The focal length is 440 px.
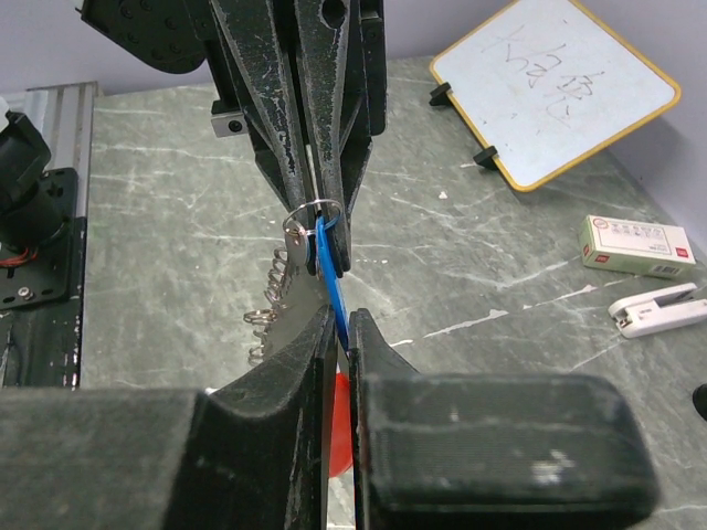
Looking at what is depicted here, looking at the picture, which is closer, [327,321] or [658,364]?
[327,321]

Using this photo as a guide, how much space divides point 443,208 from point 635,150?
0.312 metres

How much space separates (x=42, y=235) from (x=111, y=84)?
326 mm

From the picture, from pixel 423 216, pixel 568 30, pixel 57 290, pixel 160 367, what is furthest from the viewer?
pixel 568 30

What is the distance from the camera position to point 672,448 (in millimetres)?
399

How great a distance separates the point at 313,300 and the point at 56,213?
45.9cm

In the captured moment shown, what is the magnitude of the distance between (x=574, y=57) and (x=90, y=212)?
65.1 cm

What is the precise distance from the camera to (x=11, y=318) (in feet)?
1.406

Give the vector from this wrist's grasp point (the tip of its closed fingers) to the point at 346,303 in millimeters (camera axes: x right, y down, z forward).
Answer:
(-14, 27, 318)

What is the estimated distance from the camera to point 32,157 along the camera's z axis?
0.414 meters

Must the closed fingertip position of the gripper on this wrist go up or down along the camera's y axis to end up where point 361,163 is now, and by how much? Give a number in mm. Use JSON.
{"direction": "up", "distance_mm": 58}

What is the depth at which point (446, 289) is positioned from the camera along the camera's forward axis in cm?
48.5

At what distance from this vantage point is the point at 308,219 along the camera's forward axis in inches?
5.49

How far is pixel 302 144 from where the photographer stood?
14.2 centimetres

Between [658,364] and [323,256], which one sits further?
[658,364]

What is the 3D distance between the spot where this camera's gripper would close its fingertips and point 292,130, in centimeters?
6.3

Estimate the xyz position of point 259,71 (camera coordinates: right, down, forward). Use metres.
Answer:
(-0.033, -0.061, 0.138)

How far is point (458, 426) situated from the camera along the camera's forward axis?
1.27 inches

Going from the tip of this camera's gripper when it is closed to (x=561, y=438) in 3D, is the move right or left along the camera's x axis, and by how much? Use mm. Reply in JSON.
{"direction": "right", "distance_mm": 18}

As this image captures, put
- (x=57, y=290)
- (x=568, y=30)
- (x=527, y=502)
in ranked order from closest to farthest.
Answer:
(x=527, y=502)
(x=57, y=290)
(x=568, y=30)

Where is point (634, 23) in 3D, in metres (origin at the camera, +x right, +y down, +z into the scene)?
(0.369, -0.322, 0.580)

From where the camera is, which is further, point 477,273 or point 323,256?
point 477,273

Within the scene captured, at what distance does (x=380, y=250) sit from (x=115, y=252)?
302 mm

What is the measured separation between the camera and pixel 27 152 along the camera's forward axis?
0.408 m

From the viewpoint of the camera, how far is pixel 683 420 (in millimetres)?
415

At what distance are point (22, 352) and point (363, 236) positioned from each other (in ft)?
1.198

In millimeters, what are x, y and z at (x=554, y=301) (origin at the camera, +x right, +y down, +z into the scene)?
(215, 45, 484)
